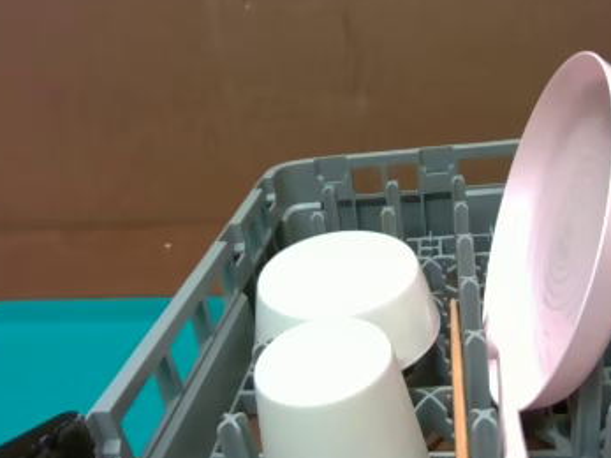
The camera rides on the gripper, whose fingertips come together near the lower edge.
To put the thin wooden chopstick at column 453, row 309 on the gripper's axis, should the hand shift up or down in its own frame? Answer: down
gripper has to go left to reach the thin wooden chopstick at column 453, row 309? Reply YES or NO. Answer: NO
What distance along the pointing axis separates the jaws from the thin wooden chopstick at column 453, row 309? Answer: 11.5 inches
